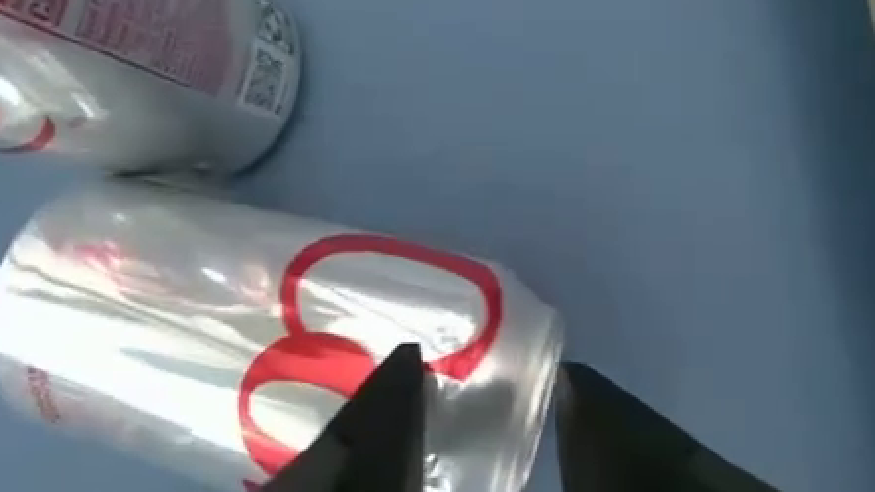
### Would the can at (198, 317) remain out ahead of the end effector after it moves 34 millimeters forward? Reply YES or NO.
NO

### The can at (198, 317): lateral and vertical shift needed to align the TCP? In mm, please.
58 millimeters left; 5 millimeters up

